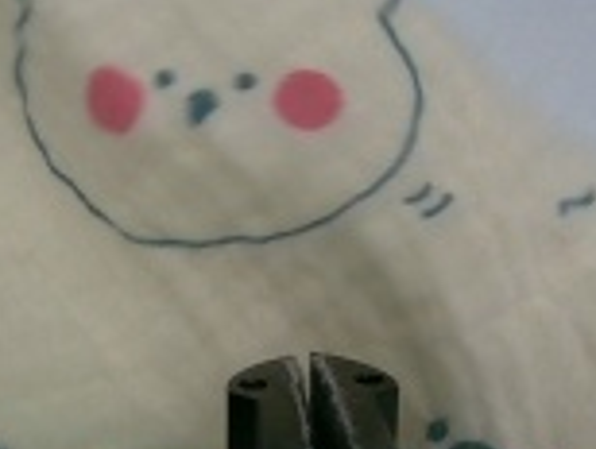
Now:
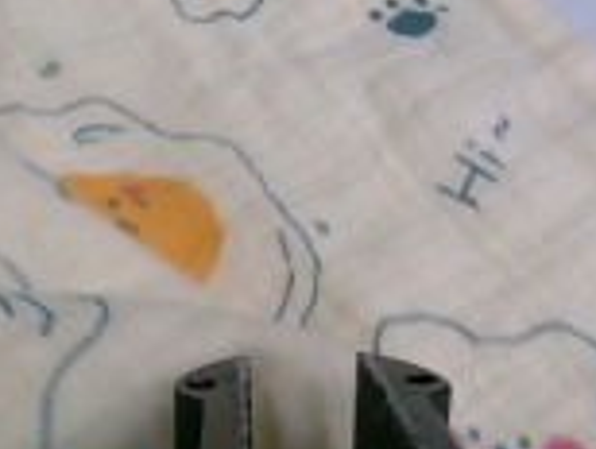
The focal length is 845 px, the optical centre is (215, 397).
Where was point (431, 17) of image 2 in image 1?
out of view
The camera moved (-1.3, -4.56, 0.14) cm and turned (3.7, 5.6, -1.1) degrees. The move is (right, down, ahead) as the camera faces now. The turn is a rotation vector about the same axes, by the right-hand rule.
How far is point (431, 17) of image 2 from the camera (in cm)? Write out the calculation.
Same point in image 1: out of view, so can't triangulate
Depth by eye ≈ 19.8 cm
